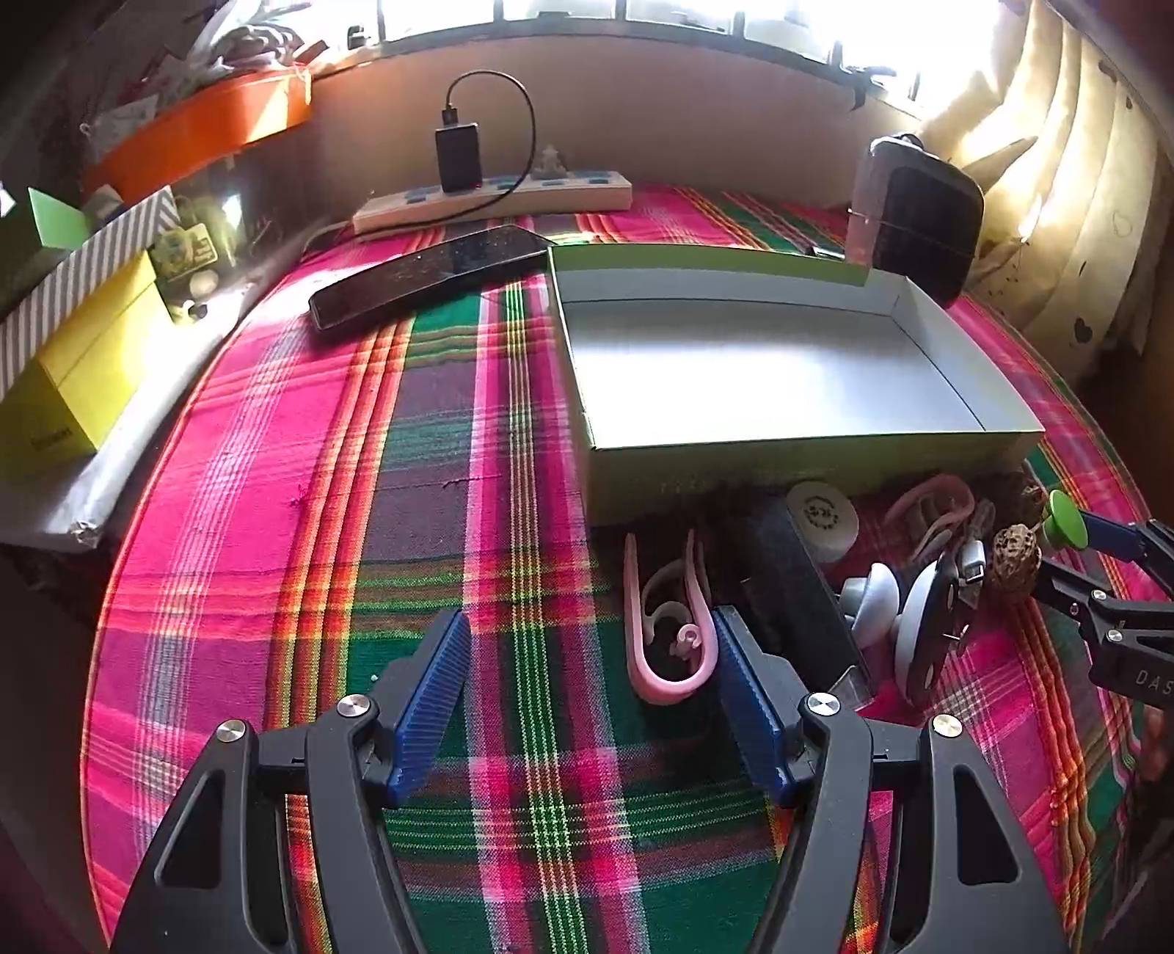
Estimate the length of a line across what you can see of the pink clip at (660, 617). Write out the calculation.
Actual size ≈ 2.2 cm
Opposite edges: (624, 620), (710, 615)
Size in pixels = √((710 − 624)² + (620 − 615)²) = 86 px
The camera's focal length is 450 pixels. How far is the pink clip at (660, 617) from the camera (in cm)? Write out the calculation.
Distance from the camera = focal length × actual size / size in pixels = 450 × 2.2 / 86 = 11.5 cm
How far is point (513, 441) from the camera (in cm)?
16.7
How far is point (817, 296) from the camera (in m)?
0.232
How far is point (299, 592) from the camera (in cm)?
12.6
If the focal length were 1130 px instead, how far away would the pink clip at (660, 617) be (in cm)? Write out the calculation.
Distance from the camera = focal length × actual size / size in pixels = 1130 × 2.2 / 86 = 28.9 cm
